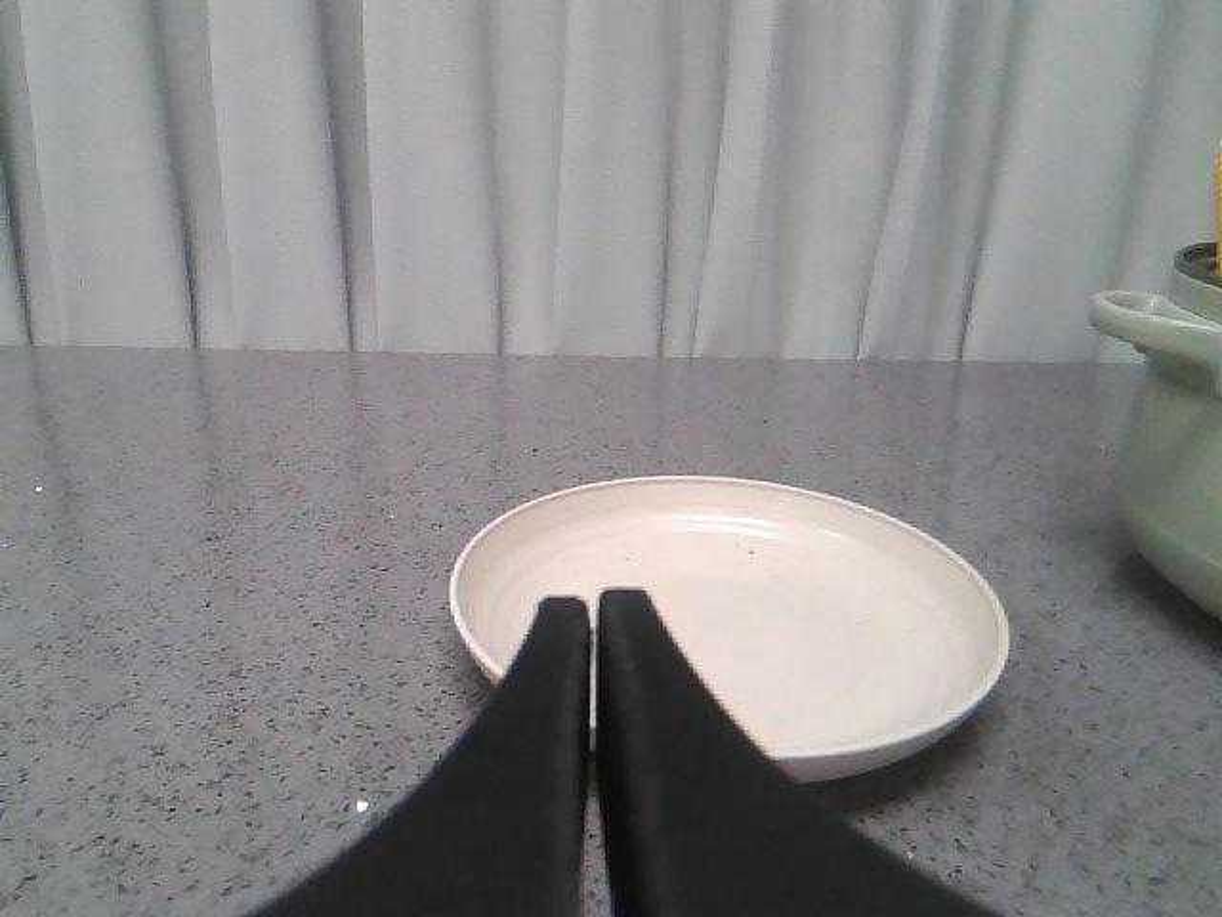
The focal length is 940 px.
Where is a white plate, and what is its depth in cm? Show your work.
Location: (837, 629)
Opposite edges: (481, 529), (986, 692)
Size in the image = sqrt((986 - 481)**2 + (692 - 529)**2) = 531 px
Actual size ~ 19.4 cm
Distance = focal length * actual size / size in the image = 940 * 19.4 / 531 = 34.3 cm
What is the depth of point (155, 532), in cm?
44.5
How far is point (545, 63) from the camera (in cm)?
69.9
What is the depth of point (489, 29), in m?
0.70
